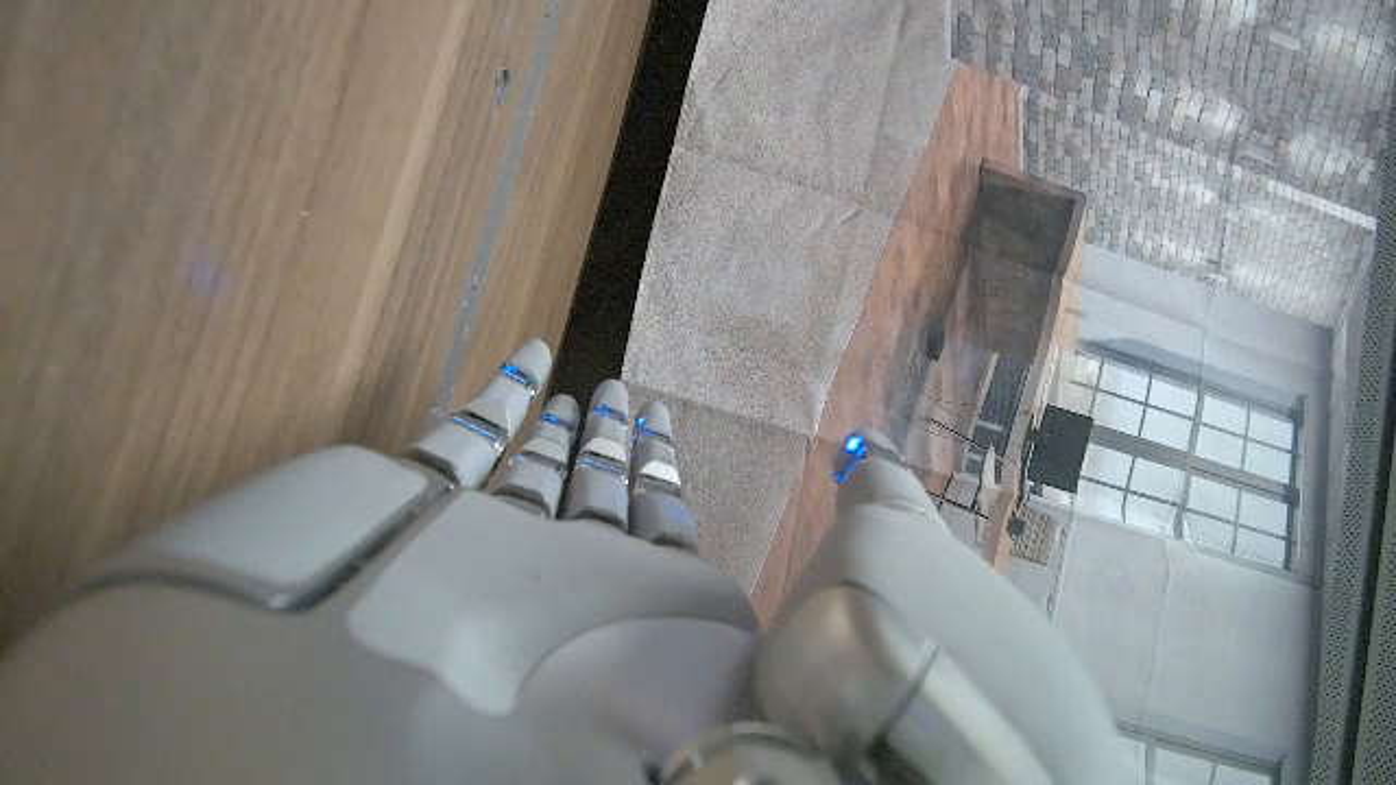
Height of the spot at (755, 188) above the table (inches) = 5.8
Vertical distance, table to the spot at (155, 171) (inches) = 0.0
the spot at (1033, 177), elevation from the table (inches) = 16.7
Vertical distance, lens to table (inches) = 3.9
